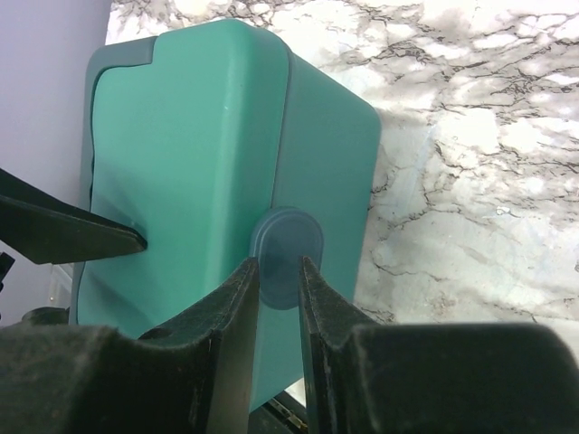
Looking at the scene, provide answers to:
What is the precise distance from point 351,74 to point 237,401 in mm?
262

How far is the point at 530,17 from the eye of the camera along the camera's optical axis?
21.6 cm

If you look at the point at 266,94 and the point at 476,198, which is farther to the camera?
the point at 476,198

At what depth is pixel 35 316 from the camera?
1.232ft

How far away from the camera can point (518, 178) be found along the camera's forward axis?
219 millimetres

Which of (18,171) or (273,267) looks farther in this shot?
(18,171)

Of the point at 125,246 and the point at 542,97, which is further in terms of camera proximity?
the point at 542,97

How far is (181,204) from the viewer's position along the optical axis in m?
0.17

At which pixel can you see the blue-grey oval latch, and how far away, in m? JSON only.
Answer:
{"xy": [289, 237], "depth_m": 0.164}

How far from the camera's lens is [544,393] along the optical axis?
30 millimetres

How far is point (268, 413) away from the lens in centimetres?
34.3

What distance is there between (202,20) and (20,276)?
535 millimetres

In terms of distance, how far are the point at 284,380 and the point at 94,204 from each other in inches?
6.38

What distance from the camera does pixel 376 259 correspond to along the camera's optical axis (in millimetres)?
275

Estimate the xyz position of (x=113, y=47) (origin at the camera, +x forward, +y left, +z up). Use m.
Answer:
(0.209, 0.106, 0.102)

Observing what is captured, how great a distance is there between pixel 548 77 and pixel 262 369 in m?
0.24

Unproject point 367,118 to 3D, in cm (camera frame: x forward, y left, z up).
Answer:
(24.4, -5.2, 6.9)

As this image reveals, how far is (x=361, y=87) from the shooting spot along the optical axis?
0.927 feet
